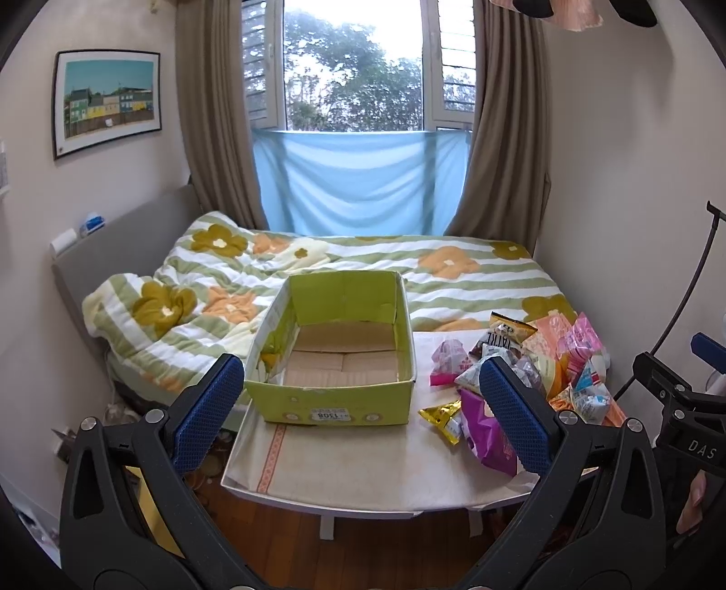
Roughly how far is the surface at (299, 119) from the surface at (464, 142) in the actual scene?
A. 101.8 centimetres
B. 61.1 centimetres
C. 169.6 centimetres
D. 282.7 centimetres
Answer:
A
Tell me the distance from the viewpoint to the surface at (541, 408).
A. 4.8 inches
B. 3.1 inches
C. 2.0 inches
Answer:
B
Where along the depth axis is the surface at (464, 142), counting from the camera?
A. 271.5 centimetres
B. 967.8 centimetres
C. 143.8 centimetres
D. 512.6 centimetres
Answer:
C
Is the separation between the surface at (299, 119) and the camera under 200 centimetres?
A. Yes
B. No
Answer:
A
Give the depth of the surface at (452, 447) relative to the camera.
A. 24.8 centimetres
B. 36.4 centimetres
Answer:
B
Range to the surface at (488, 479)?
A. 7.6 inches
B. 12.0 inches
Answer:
B
